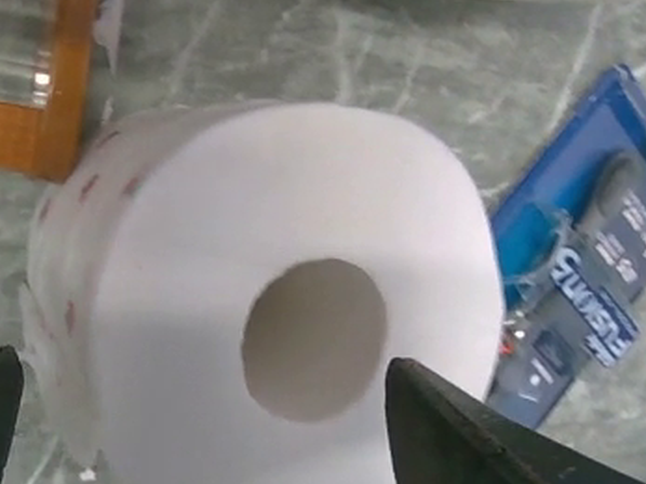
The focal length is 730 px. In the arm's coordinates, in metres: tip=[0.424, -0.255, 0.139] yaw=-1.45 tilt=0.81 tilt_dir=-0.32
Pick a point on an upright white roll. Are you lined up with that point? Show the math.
Upright white roll: at (269, 317)
Going straight down, the gripper lands at: (188, 362)
Offset right in the picture ≈ 0.024 m
Offset up in the picture ≈ 0.006 m
Picture right, in the arm's axes = (cos(yaw), sin(yaw)) = (cos(-1.45), sin(-1.45)) = (0.121, -0.993)
Picture up, in the arm's axes = (-sin(yaw), cos(yaw)) = (0.993, 0.121)
Move = offset right · picture right + offset up · picture up = 0.024 · (0.121, -0.993) + 0.006 · (0.993, 0.121) = (0.009, -0.023) m
Target = tip + move = (0.424, -0.255) + (0.009, -0.023) = (0.433, -0.278) m
Length of the move = √(0.009² + (-0.023)²) = 0.025 m
Lined up (within 0.02 m)? 0.025 ≥ 0.02, so no
